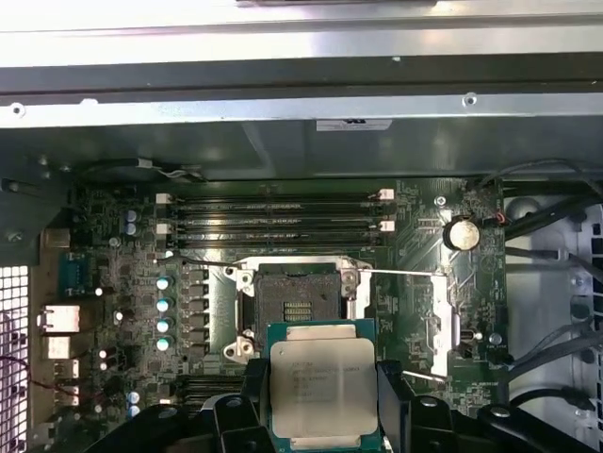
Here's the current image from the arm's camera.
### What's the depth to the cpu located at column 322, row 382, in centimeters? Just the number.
15.2

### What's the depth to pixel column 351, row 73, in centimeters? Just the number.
11.1

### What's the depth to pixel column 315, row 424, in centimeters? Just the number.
15.0

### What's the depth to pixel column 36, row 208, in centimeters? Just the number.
20.0

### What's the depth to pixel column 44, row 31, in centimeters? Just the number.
11.5

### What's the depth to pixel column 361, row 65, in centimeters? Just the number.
11.1

